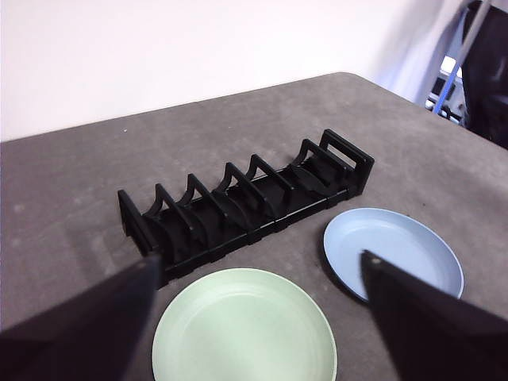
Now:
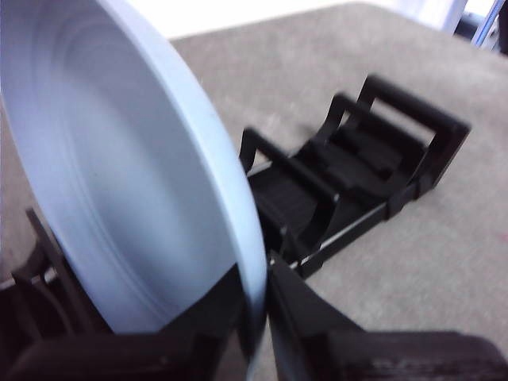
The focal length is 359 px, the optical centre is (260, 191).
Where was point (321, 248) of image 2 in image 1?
[287, 216]
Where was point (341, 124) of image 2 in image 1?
[308, 156]
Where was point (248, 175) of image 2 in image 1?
[253, 180]
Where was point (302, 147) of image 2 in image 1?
[285, 167]
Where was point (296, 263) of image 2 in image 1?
[273, 221]
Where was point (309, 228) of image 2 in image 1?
[281, 205]
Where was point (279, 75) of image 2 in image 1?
[278, 125]
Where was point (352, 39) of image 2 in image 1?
[332, 101]
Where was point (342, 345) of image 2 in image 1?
on the gripper
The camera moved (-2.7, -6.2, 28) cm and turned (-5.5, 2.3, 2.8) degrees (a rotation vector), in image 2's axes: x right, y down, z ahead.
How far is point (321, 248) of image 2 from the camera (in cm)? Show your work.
Same point in image 1: (287, 216)
Lens distortion: small
With the camera's turn undone = (287, 216) rotated by (5.5, -2.3, -2.8) degrees = (273, 180)
Shift in y = 180 - 248 = -68 px
Pixels from centre = 180 - 191 = -11 px
Depth = (focal length * move down - pixels from centre * move ahead) / shift = (359 * (-6.2) - (-11) * 28) / (-68) = (-2225.8 - (-308)) / (-68) = -1917.8 / (-68) = 28.2 cm
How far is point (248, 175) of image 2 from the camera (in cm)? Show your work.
Same point in image 1: (253, 180)
Lens distortion: small
With the camera's turn undone = (253, 180) rotated by (5.5, -2.3, -2.8) degrees = (237, 146)
Shift in y = 146 - 175 = -29 px
Pixels from centre = 146 - 191 = -45 px
Depth = (focal length * move down - pixels from centre * move ahead) / shift = (359 * (-6.2) - (-45) * 28) / (-29) = (-2225.8 - (-1260)) / (-29) = -965.8 / (-29) = 33.3 cm
